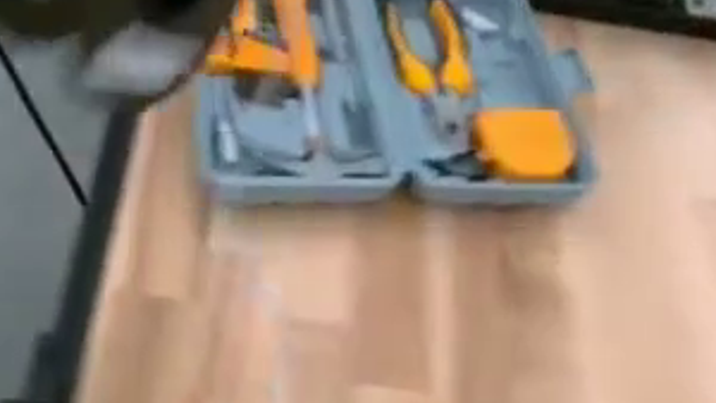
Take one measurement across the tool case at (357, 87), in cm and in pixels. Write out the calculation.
Real size ≈ 25.8 cm
Edge pixels: (199, 87), (590, 87)
Size in the image = 590 − 199 = 391 px
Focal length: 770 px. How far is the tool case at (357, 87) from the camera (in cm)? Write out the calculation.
Depth = focal length × real size / size in the image = 770 × 25.8 / 391 = 50.8 cm
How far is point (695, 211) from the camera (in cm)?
50.5
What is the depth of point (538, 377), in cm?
42.5
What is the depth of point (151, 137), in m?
0.481
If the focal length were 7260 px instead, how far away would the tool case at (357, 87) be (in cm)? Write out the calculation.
Depth = focal length × real size / size in the image = 7260 × 25.8 / 391 = 479.0 cm
